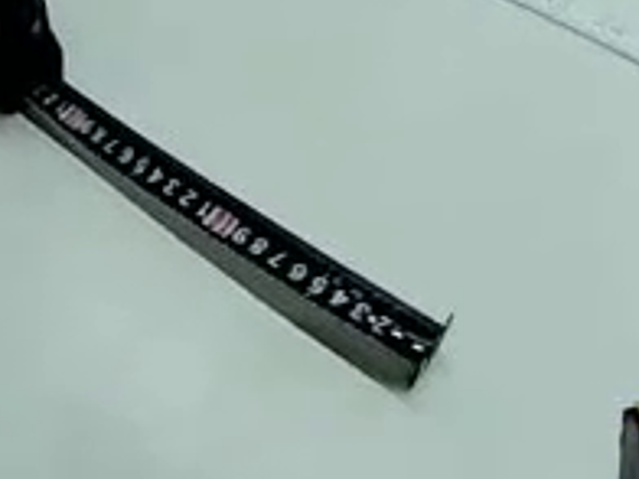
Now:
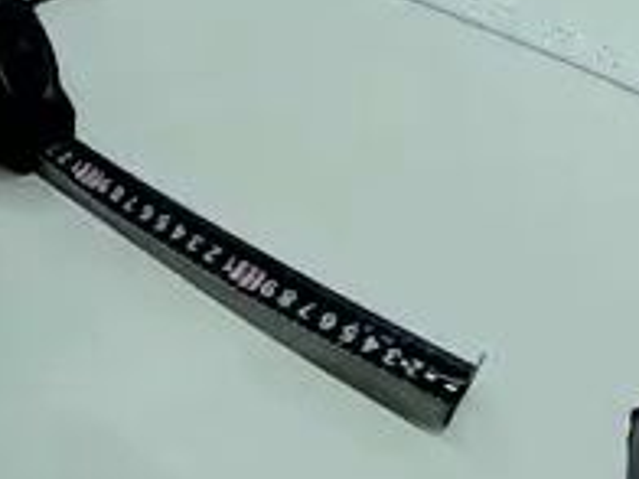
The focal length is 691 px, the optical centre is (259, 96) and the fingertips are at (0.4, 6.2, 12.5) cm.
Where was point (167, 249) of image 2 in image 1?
[144, 192]
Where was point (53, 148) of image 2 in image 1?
[40, 89]
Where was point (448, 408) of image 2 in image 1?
[414, 369]
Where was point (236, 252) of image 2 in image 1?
[210, 198]
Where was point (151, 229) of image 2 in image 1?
[129, 172]
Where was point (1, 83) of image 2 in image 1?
out of view
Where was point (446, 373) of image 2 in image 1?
[413, 332]
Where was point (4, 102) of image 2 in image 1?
out of view
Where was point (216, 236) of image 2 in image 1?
[192, 180]
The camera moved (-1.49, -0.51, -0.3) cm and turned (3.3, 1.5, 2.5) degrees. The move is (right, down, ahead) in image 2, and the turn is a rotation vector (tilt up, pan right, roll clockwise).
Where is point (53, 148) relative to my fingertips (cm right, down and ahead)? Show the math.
Same point in image 1: (40, 89)
Lens distortion: small
With the camera's turn undone = (40, 89) rotated by (-3.3, -1.5, -2.5) degrees = (20, 139)
Disparity in x = 20 - 53 = -33 px
Pixels from centre = 20 - 259 = -239 px
Depth = (focal length × move right - pixels from centre × move ahead) / disparity = (691 × (-1.49) - (-239) × (-0.3)) / (-33) = (-1029.59 - 71.7) / (-33) = -1101.29 / (-33) = 33.4 cm
Right of the camera ≈ -10.2 cm
Down from the camera ≈ 2.6 cm
From the fingertips = (right, down, depth) - fingertips = (-10.2, 2.6, 33.4) - (0.4, 6.2, 12.5) = (-10.6, -3.6, 20.9) cm
Between the fingers? no
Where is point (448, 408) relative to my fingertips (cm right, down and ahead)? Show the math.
Same point in image 1: (414, 369)
Lens distortion: too large to triangulate
Estimated depth ≈ 22.6 cm
Right of the camera ≈ 6.9 cm
Down from the camera ≈ 11.3 cm
From the fingertips = (right, down, depth) - fingertips = (6.9, 11.3, 22.6) - (0.4, 6.2, 12.5) = (6.5, 5.1, 10.1) cm
Between the fingers? no
